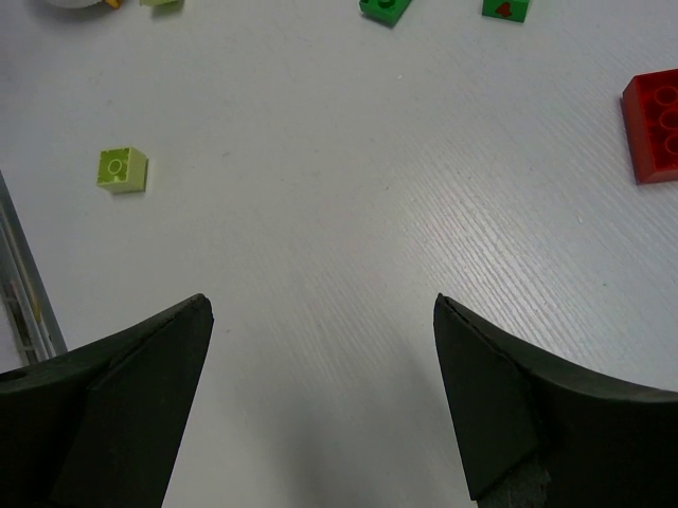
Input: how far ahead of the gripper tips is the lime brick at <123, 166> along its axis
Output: 19.6 cm more.
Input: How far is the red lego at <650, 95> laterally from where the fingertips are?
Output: 19.8 cm right, approximately.
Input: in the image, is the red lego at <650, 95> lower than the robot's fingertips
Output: No.
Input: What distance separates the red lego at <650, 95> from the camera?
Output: I'd estimate 25.3 cm.
